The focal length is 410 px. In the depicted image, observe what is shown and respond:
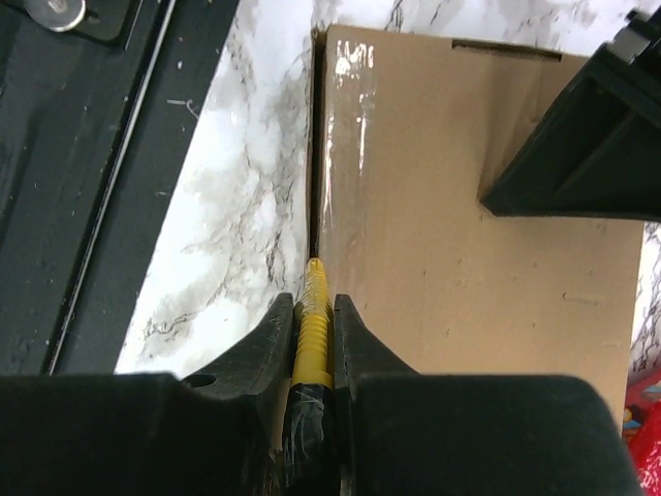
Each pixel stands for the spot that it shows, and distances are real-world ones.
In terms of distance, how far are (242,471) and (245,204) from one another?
7.78 inches

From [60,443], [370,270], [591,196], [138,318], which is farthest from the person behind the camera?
[138,318]

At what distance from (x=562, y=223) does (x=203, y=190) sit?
20.2 centimetres

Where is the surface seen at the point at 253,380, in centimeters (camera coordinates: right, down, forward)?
(-1.5, 2.4, 7.5)

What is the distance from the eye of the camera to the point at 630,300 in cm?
22.5

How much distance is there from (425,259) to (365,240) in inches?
1.28

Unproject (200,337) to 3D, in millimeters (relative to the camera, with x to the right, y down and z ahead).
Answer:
(-82, 54, 250)

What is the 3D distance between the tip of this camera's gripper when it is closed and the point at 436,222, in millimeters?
84

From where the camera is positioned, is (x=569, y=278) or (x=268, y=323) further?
(x=569, y=278)

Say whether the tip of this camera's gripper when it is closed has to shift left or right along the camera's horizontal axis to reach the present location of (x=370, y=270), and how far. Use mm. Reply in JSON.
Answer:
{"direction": "right", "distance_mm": 24}

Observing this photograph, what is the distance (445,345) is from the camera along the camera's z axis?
0.209 m

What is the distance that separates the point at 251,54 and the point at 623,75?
19.0 cm

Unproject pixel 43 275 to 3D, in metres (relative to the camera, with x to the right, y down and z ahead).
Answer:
(-0.169, 0.015, 0.234)

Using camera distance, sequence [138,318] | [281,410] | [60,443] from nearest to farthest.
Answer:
[60,443] < [281,410] < [138,318]

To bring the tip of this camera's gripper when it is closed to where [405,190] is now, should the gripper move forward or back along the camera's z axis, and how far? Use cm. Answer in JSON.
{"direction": "forward", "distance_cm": 4.8}

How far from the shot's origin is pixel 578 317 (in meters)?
0.221

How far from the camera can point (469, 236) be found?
20.5cm

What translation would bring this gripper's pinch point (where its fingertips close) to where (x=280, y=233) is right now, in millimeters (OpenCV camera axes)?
(-27, -30, 103)

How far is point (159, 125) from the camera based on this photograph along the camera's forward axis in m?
0.237

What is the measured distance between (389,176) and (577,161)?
0.079 metres

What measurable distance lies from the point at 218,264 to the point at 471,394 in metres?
0.229

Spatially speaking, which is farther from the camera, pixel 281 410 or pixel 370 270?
pixel 370 270

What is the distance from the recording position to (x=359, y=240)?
0.642 feet

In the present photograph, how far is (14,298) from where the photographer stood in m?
0.232

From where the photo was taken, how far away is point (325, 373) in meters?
0.095

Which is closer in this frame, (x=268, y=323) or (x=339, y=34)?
(x=268, y=323)

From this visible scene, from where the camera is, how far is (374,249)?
0.648 ft
